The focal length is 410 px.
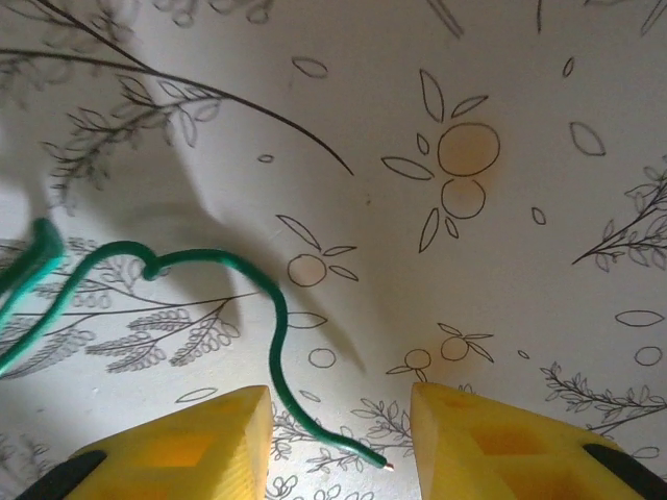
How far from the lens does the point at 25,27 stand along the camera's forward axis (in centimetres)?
7.6

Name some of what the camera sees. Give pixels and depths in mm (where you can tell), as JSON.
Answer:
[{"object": "green cable", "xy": [277, 339]}, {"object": "worktop", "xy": [468, 260], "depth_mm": 90}]

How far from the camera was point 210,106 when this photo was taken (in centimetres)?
8.0

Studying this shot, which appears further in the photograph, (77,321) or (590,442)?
(77,321)

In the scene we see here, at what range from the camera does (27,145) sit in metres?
0.082

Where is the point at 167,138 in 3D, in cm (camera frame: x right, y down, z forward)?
(-3.4, -2.3, 8.2)

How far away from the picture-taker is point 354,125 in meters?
0.081

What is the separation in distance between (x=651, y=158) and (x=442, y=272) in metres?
0.049

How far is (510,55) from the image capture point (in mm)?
77

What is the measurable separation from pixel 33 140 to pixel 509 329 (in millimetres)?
111

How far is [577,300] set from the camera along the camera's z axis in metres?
0.093

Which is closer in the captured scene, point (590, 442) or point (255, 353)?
point (590, 442)

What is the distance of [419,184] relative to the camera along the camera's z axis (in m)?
0.085

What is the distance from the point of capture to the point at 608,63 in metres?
0.078

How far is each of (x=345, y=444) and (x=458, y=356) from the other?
37 millimetres

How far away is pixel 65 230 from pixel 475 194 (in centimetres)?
8.9

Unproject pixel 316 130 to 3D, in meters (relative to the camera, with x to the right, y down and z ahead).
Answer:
(-0.004, -0.024, 0.082)
